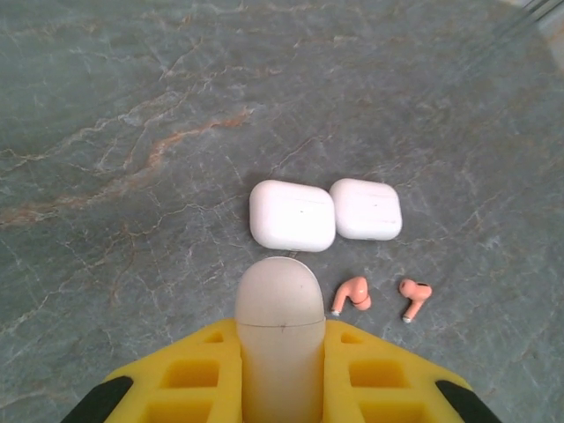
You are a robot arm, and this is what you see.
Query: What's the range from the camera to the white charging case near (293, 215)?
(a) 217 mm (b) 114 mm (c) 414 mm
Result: a
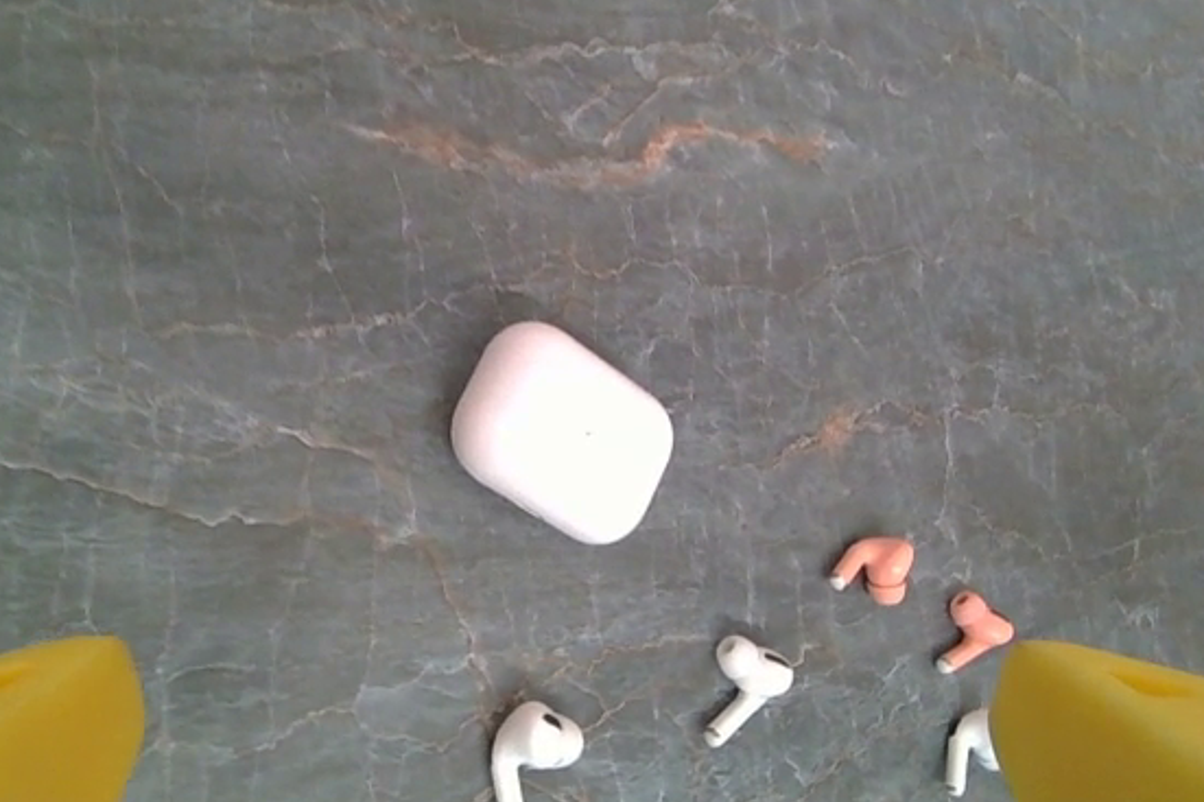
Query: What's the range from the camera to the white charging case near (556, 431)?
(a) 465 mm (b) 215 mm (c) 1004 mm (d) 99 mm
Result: b
